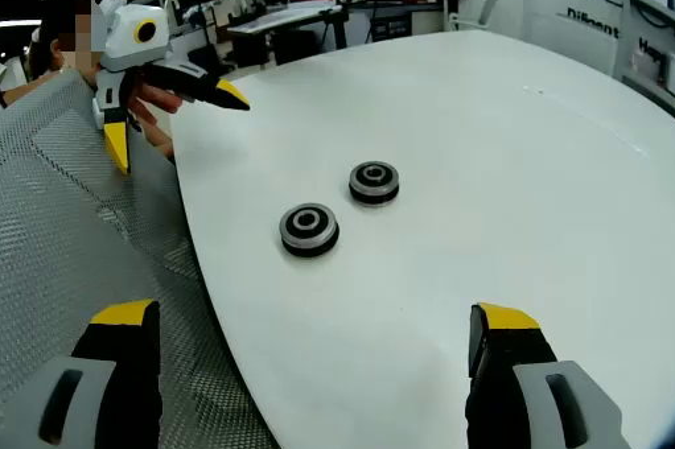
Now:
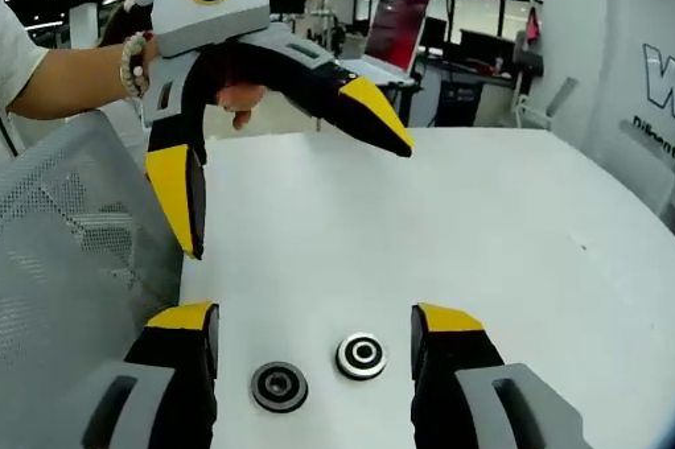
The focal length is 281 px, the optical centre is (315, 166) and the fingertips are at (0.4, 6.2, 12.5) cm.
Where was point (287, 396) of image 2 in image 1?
[318, 229]
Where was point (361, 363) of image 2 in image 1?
[374, 182]
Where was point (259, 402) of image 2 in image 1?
[291, 247]
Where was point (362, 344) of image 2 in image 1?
[371, 168]
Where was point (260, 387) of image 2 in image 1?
[290, 228]
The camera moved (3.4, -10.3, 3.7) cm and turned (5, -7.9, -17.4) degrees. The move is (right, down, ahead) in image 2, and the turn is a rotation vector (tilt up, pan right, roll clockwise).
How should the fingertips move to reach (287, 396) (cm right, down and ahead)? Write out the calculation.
In image 1: (318, 229)
Lens distortion: too large to triangulate
Depth ~ 15.1 cm
Right of the camera ~ -2.0 cm
Down from the camera ~ 16.6 cm
Offset = (right, down, depth) - fingertips = (-2.0, 16.6, 15.1) - (0.4, 6.2, 12.5) = (-2.4, 10.4, 2.6) cm
Between the fingers? no
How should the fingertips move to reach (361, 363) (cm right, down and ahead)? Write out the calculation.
In image 1: (374, 182)
Lens distortion: too large to triangulate
Depth ~ 17.7 cm
Right of the camera ~ 3.5 cm
Down from the camera ~ 15.3 cm
Offset = (right, down, depth) - fingertips = (3.5, 15.3, 17.7) - (0.4, 6.2, 12.5) = (3.1, 9.1, 5.2) cm
Between the fingers? no
